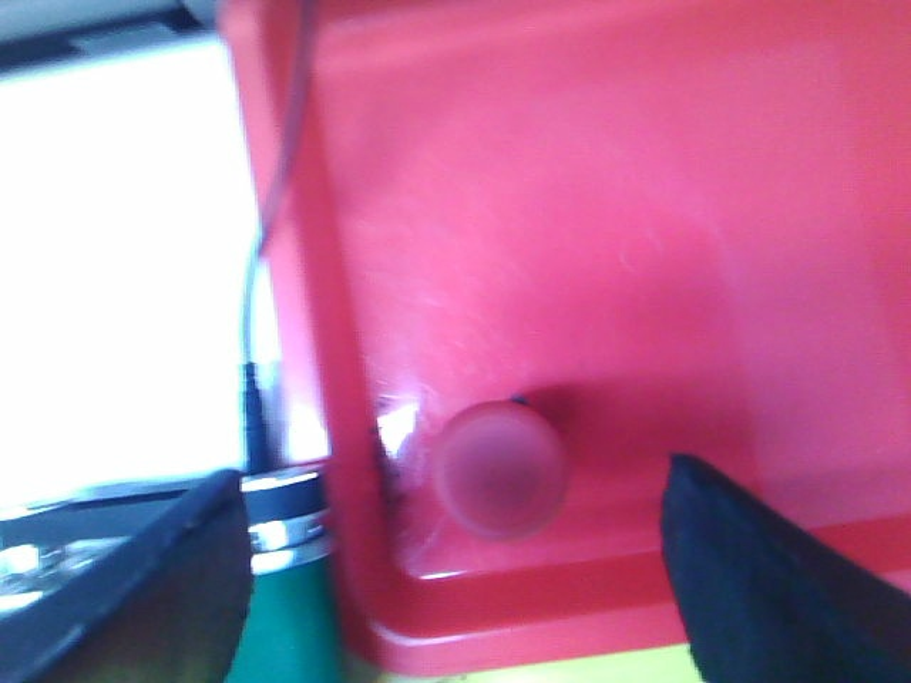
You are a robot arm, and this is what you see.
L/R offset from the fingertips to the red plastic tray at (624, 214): Right: 2.4in.
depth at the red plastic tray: 10.4in.
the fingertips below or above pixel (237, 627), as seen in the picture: Above.
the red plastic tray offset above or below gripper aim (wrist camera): Up: 0.7in.
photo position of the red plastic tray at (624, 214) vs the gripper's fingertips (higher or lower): Higher.
